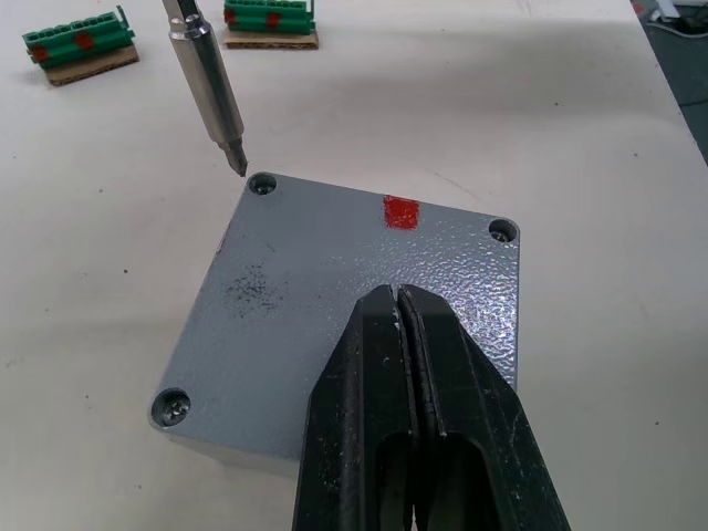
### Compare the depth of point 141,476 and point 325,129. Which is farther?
Point 325,129 is farther.

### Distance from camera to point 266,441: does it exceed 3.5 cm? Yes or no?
Yes.

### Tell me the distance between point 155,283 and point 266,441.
I get 8.8 cm.

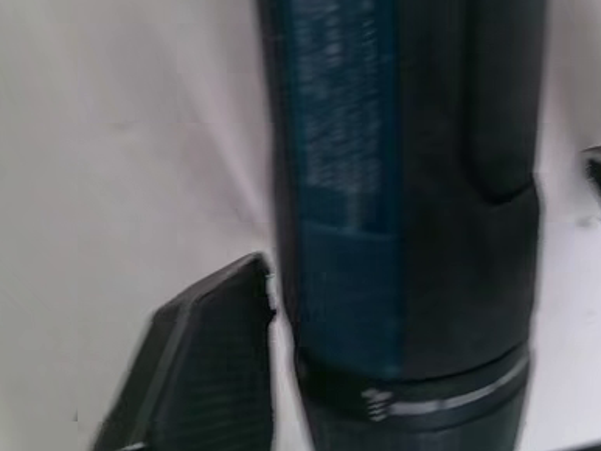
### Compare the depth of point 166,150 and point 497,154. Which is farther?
Point 166,150 is farther.

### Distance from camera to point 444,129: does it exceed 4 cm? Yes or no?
Yes.

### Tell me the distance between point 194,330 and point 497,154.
I get 4.5 cm.

